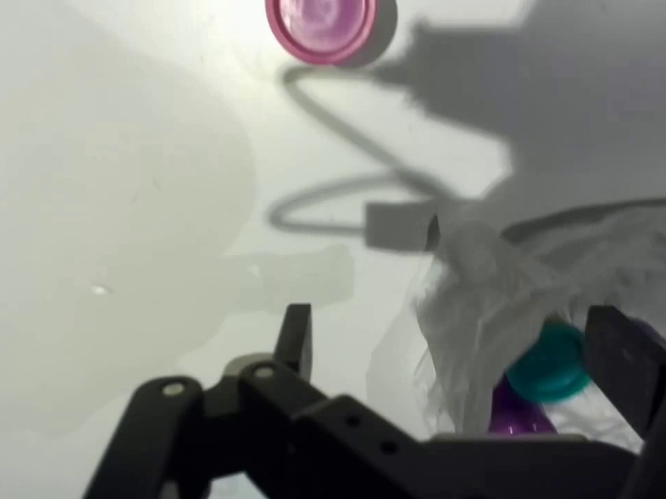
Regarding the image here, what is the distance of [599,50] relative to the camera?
0.907ft

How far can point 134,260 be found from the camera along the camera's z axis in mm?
346

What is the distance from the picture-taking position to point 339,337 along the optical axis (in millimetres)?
357

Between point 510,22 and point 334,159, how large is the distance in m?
0.123

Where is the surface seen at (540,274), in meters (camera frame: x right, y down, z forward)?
(0.107, 0.013, 0.259)

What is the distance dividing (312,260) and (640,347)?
0.230 m

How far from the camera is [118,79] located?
0.304 meters

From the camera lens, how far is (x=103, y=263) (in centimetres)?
34.9

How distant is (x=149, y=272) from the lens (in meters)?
0.349

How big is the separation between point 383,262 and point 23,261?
243 mm

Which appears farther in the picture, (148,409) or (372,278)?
(372,278)

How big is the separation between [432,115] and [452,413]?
169 mm

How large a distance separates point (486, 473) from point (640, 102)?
278 mm

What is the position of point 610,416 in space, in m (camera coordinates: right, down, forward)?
(0.197, 0.119, 0.354)

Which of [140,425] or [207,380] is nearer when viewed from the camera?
[140,425]

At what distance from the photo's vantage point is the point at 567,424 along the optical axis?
0.359m

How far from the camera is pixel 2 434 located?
0.413 metres

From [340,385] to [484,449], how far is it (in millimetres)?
287

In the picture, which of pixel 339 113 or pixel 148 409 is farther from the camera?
pixel 339 113

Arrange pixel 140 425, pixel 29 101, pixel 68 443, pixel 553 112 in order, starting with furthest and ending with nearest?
1. pixel 68 443
2. pixel 29 101
3. pixel 553 112
4. pixel 140 425

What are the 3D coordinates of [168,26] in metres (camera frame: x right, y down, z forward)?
(-0.092, -0.125, 0.291)

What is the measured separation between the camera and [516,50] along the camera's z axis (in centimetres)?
28.0

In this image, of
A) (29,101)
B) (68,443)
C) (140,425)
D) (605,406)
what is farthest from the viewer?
(68,443)
